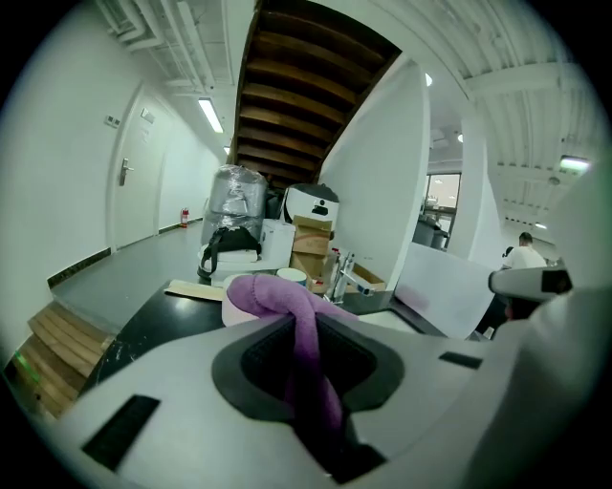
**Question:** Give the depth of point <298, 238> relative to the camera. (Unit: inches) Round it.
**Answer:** 44 inches

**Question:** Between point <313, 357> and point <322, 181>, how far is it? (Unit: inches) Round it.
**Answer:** 95 inches

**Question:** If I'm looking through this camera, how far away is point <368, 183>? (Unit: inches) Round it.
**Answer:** 48 inches

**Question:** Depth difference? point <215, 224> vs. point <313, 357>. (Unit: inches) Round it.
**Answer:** 41 inches

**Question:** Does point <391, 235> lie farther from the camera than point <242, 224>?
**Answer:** no

